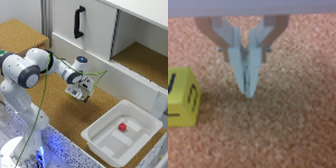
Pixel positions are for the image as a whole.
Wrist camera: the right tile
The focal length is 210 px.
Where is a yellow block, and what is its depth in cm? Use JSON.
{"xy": [179, 96], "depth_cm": 15.0}
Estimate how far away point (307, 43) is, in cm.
22.7
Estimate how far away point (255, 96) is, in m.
0.19
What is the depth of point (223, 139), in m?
0.16
